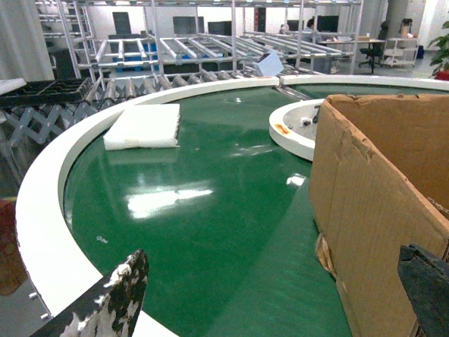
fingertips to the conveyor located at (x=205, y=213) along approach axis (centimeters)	36.3
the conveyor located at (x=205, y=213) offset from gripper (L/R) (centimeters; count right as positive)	-8.5
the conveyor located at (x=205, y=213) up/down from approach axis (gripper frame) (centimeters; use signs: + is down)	23.8
